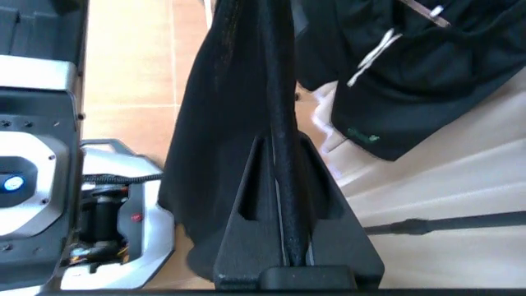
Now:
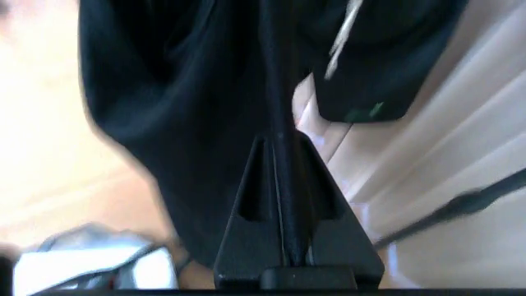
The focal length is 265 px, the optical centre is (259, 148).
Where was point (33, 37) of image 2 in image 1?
out of view
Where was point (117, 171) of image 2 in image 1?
[147, 95]
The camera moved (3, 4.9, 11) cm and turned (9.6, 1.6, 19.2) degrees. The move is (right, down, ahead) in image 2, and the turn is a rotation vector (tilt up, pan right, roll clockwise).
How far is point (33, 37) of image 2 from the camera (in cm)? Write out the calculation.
In image 1: out of view, so can't triangulate
Depth: about 146.5 cm
